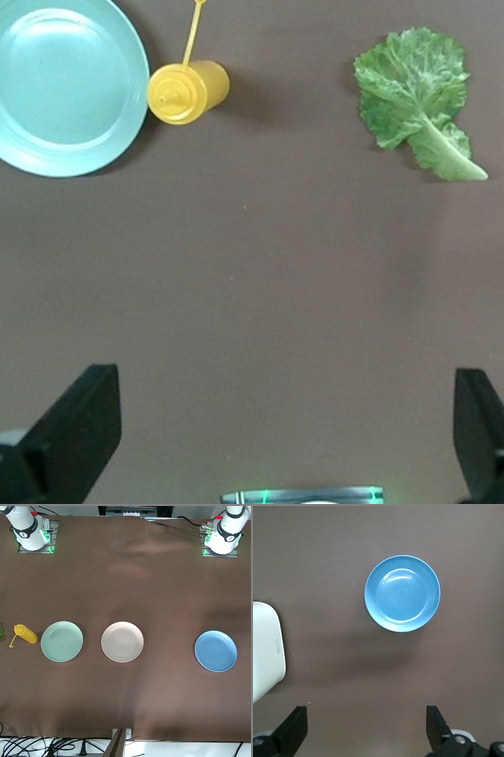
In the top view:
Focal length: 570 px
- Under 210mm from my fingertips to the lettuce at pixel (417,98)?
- No
